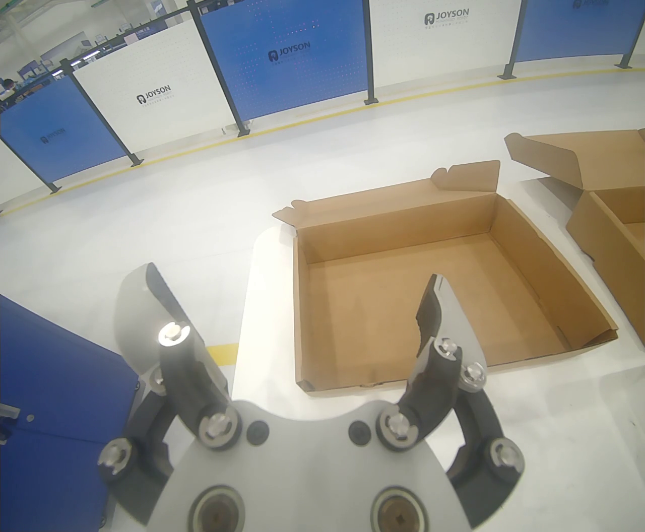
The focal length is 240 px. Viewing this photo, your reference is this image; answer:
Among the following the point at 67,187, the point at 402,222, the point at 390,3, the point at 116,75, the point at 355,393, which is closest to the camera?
the point at 355,393

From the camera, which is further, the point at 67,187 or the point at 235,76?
the point at 67,187

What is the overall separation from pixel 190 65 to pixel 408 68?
2218 millimetres

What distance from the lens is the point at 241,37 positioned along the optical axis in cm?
209.5

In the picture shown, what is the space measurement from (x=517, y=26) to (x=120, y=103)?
414.3 cm

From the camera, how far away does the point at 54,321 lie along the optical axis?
1.515m

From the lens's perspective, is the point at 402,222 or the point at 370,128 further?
the point at 370,128

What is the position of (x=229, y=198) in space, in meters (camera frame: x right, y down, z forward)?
(-0.691, -0.563, 1.980)

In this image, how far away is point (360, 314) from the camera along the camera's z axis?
1.112ft

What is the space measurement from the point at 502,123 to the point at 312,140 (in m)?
1.638

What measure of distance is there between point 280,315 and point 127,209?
261.5 cm

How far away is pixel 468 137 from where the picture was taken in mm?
1848

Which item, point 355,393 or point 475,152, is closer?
point 355,393

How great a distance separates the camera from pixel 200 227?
1.816 metres

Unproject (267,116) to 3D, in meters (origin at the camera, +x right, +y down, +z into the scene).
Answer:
(-0.537, -1.782, 2.811)

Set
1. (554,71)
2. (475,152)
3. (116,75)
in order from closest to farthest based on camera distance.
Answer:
1. (475,152)
2. (116,75)
3. (554,71)

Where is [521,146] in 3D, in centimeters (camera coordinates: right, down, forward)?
(41.7, -23.8, 45.3)

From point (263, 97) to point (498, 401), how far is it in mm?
3112

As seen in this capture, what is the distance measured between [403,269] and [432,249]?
0.061m

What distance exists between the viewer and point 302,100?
8.550ft

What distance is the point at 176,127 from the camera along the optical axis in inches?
106.73

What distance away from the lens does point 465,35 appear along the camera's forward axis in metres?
2.149

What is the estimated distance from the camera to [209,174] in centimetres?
233.8
